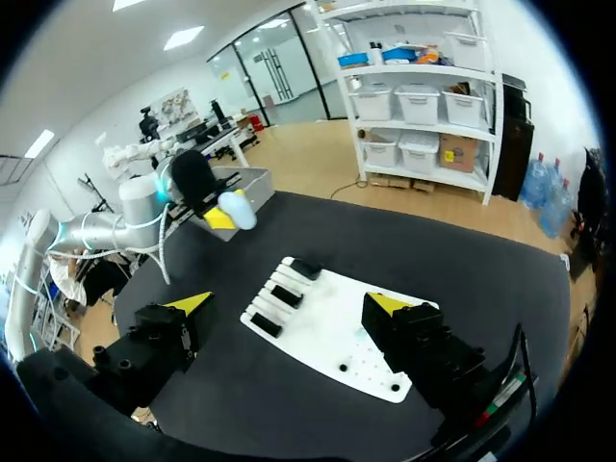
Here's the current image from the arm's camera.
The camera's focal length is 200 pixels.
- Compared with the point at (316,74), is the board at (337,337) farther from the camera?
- No
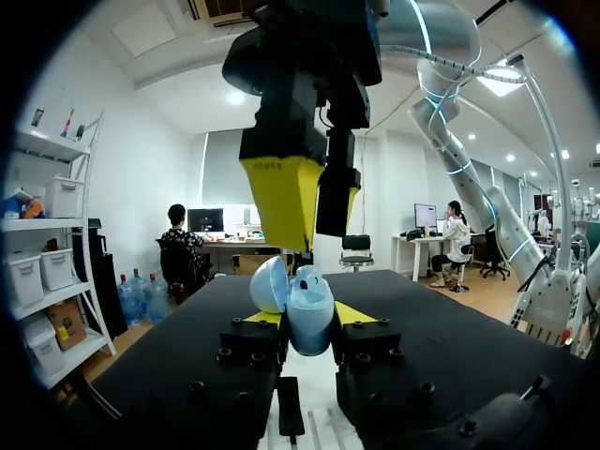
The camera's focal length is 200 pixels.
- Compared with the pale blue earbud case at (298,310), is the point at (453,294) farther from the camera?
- Yes
